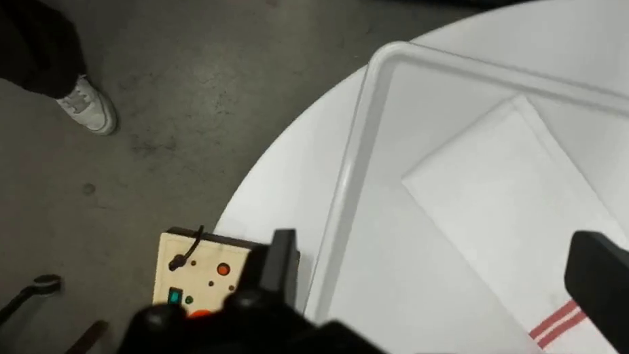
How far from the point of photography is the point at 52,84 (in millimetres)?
1191

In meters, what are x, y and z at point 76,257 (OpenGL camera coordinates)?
(-0.655, -0.222, -1.404)

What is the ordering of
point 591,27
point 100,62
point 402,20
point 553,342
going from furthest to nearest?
point 100,62 → point 402,20 → point 553,342 → point 591,27

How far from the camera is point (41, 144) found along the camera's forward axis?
136.0 centimetres

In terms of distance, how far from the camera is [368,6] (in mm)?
1193

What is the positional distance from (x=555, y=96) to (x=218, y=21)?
3.124ft

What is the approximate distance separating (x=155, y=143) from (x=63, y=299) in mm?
533

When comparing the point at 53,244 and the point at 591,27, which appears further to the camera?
the point at 53,244

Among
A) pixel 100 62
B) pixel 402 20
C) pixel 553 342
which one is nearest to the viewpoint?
pixel 553 342

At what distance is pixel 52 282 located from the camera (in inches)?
55.05

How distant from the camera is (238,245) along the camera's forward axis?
551 millimetres

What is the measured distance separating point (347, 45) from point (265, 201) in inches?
29.84

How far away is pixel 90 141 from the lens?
4.410 ft

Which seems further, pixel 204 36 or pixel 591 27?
pixel 204 36

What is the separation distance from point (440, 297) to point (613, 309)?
0.43 m

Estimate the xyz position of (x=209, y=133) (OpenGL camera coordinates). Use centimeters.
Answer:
(-27.0, 11.2, -130.6)

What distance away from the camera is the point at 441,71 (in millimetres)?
506

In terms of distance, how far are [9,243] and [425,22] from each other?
126.0 cm

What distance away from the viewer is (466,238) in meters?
0.53

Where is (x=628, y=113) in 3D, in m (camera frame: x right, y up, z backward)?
(0.309, 0.063, -0.479)

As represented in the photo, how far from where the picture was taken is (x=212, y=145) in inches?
51.56

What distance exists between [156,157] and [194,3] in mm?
402

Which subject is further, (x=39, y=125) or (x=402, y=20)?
(x=39, y=125)
